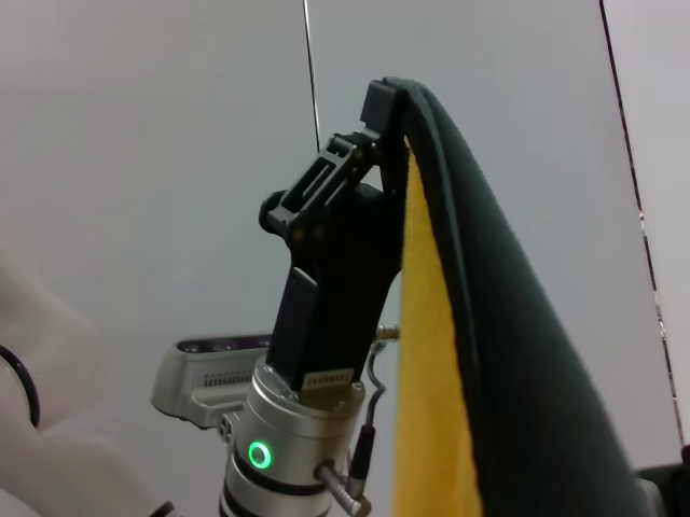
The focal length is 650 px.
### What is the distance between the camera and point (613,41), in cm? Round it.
about 86 centimeters

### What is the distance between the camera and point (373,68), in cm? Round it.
about 82 centimeters

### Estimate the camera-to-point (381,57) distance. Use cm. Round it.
about 82 centimeters

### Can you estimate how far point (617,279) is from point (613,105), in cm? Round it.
about 23 centimeters

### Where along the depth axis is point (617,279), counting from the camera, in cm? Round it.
about 80 centimeters

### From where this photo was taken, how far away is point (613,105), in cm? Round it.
about 85 centimeters

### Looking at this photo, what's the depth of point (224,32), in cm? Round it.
about 80 centimeters

